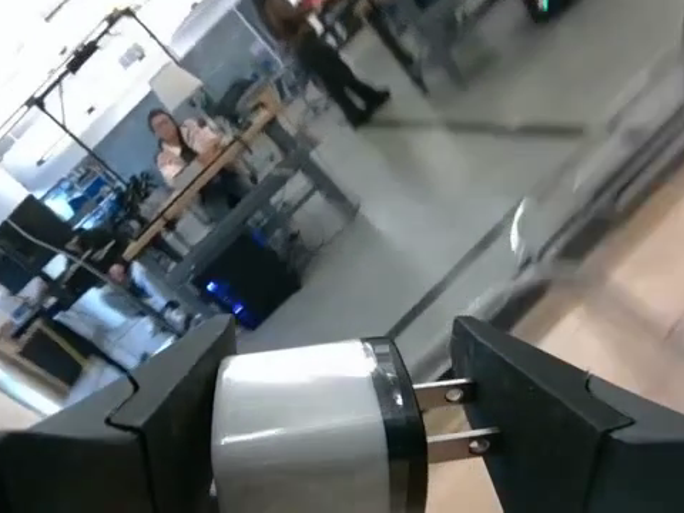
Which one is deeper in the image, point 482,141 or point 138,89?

Point 138,89

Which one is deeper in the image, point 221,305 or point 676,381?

Point 221,305

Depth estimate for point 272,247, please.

2.63 m

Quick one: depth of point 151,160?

2.90 m

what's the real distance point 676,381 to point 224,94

2.83 m

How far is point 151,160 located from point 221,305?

1.09 m

